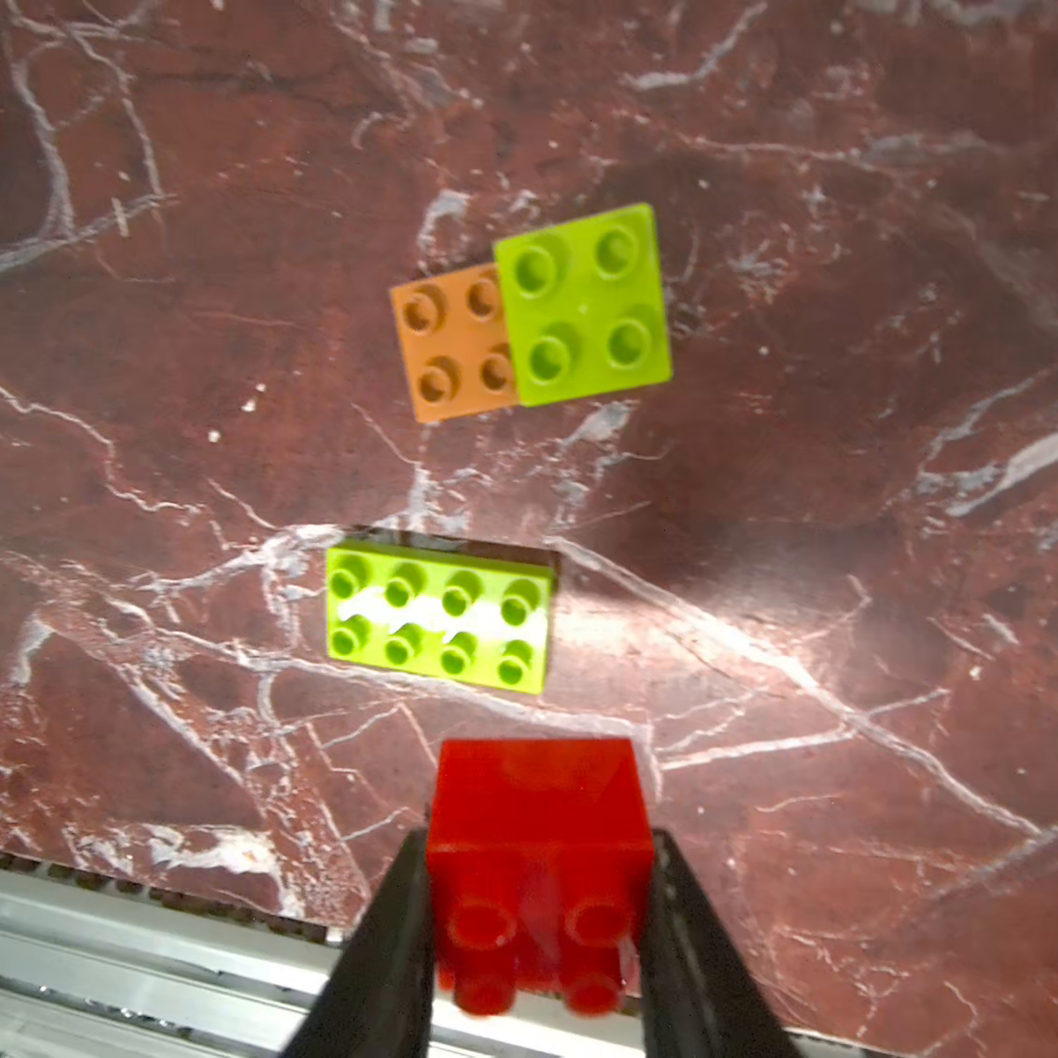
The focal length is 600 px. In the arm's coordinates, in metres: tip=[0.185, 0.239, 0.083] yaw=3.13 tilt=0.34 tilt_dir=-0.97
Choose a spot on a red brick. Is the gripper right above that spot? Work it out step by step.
Red brick: at (540, 808)
Going straight down, the gripper lands at: (538, 858)
Gap right in the picture ≈ 0.002 m
Gap up in the picture ≈ 0.014 m
Picture right, in the arm's axes = (cos(yaw), sin(yaw)) = (cos(3.13), sin(3.13)) = (-1.000, 0.012)
Picture up, in the arm's axes = (-sin(yaw), cos(yaw)) = (-0.012, -1.000)
Move = gap right × picture right + gap up × picture up = 0.002 × (-1.000, 0.012) + 0.014 × (-0.012, -1.000) = (-0.002, -0.014) m
Target = tip + move = (0.185, 0.239) + (-0.002, -0.014) = (0.183, 0.225) m
Length of the move = √((-0.002)² + (-0.014)²) = 0.014 m
Lined up (within 0.02 m)? 0.014 < 0.02, so yes
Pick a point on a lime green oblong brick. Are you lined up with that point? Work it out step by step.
Lime green oblong brick: at (441, 615)
Going straight down, the gripper lands at: (538, 858)
Gap right in the picture ≈ -0.040 m
Gap up in the picture ≈ 0.013 m
Picture right, in the arm's axes = (cos(yaw), sin(yaw)) = (cos(3.13), sin(3.13)) = (-1.000, 0.012)
Picture up, in the arm's axes = (-sin(yaw), cos(yaw)) = (-0.012, -1.000)
Move = gap right × picture right + gap up × picture up = -0.040 × (-1.000, 0.012) + 0.013 × (-0.012, -1.000) = (0.040, -0.013) m
Target = tip + move = (0.185, 0.239) + (0.040, -0.013) = (0.225, 0.226) m
Length of the move = √(0.040² + (-0.013)²) = 0.042 m
Lined up (within 0.02 m)? 0.042 ≥ 0.02, so no
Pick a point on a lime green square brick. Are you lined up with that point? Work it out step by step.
Lime green square brick: at (581, 304)
Going straight down, the gripper lands at: (538, 858)
Gap right in the picture ≈ -0.001 m
Gap up in the picture ≈ 0.084 m
Picture right, in the arm's axes = (cos(yaw), sin(yaw)) = (cos(3.13), sin(3.13)) = (-1.000, 0.012)
Picture up, in the arm's axes = (-sin(yaw), cos(yaw)) = (-0.012, -1.000)
Move = gap right × picture right + gap up × picture up = -0.001 × (-1.000, 0.012) + 0.084 × (-0.012, -1.000) = (0.000, -0.084) m
Target = tip + move = (0.185, 0.239) + (0.000, -0.084) = (0.185, 0.155) m
Length of the move = √(0.000² + (-0.084)²) = 0.084 m
Lined up (within 0.02 m)? 0.084 ≥ 0.02, so no
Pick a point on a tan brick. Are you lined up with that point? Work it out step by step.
Tan brick: at (450, 344)
Going straight down, the gripper lands at: (538, 858)
Gap right in the picture ≈ -0.036 m
Gap up in the picture ≈ 0.079 m
Picture right, in the arm's axes = (cos(yaw), sin(yaw)) = (cos(3.13), sin(3.13)) = (-1.000, 0.012)
Picture up, in the arm's axes = (-sin(yaw), cos(yaw)) = (-0.012, -1.000)
Move = gap right × picture right + gap up × picture up = -0.036 × (-1.000, 0.012) + 0.079 × (-0.012, -1.000) = (0.035, -0.079) m
Target = tip + move = (0.185, 0.239) + (0.035, -0.079) = (0.220, 0.160) m
Length of the move = √(0.035² + (-0.079)²) = 0.086 m
Lined up (within 0.02 m)? 0.086 ≥ 0.02, so no
